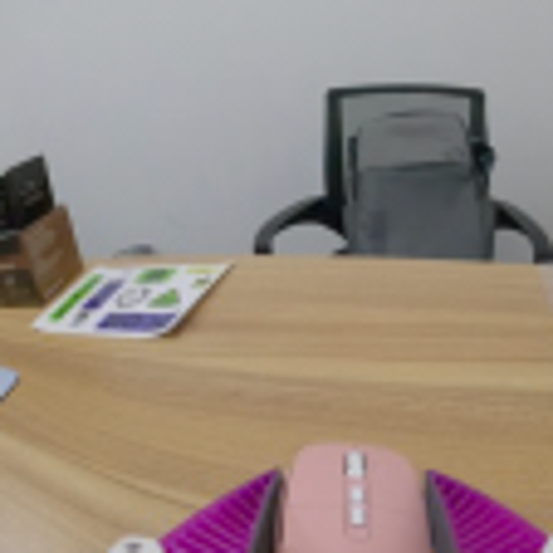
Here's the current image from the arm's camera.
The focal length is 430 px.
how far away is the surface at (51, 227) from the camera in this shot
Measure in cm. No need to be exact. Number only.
48
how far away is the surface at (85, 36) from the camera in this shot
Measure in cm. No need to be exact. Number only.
155
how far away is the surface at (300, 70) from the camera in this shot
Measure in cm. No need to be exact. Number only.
140
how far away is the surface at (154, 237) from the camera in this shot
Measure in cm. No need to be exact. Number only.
192
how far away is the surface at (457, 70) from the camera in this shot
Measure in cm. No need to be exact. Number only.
123
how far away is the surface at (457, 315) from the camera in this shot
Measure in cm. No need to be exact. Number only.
33
